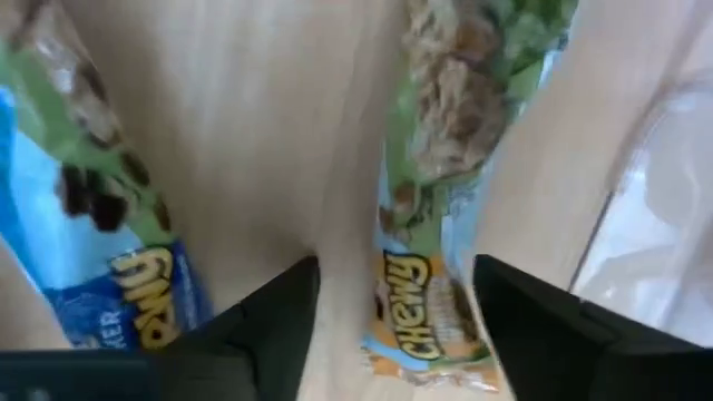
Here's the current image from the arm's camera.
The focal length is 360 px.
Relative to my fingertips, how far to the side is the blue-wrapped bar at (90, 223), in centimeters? Left 6.1 cm
